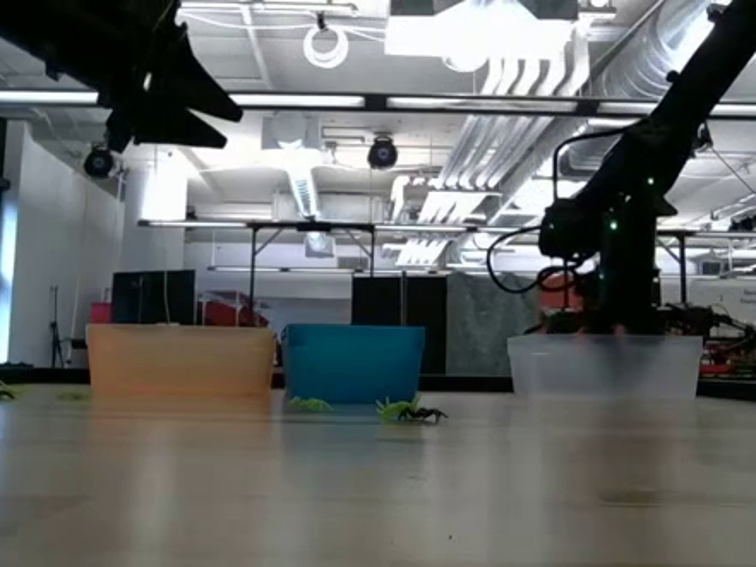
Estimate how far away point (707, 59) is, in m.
0.552
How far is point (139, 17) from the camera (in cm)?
36.9
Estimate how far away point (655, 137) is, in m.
0.583
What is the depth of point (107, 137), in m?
0.504
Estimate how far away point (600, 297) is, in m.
0.647
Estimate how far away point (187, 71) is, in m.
0.440
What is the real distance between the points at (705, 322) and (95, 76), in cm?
64.8
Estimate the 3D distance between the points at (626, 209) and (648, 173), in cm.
4.2
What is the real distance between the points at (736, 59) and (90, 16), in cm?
58.3
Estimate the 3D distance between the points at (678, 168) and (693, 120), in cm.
5.2
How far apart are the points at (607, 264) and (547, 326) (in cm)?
9.5
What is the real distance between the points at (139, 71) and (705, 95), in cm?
53.5
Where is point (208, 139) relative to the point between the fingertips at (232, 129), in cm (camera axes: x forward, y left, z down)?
1.1, 2.4, 0.6
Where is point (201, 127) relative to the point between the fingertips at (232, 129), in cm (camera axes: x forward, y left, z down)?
1.2, 3.0, -0.5
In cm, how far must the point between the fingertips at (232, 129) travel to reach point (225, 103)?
3.3
